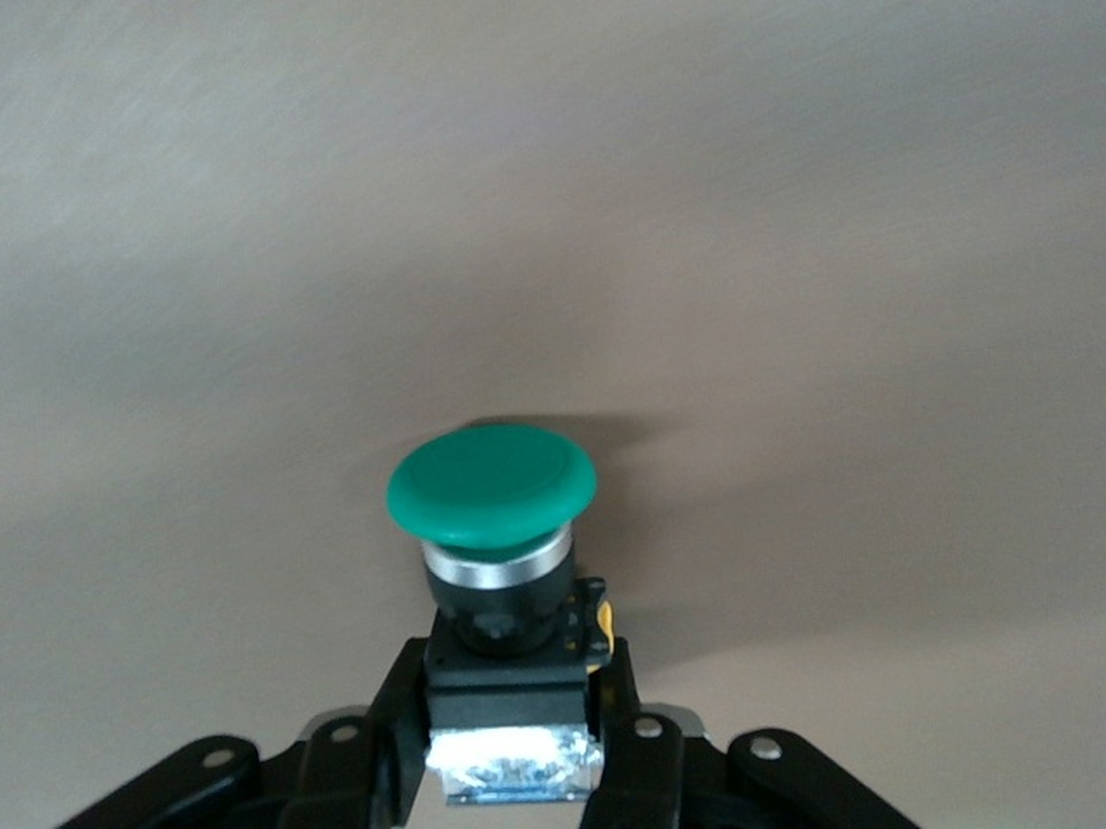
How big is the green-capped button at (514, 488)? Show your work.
Actual size ≈ 3.7 cm
Endpoints: (389, 488), (595, 488)
Apparent size = 595 - 389 = 206 px
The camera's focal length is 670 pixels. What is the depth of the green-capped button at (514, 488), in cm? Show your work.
Distance from the camera = focal length * actual size / apparent size = 670 * 3.7 / 206 = 12.0 cm
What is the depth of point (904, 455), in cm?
14.5
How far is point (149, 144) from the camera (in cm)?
12.0
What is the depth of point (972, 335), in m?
0.13
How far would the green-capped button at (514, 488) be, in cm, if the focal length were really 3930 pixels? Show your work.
Distance from the camera = focal length * actual size / apparent size = 3930 * 3.7 / 206 = 70.6 cm
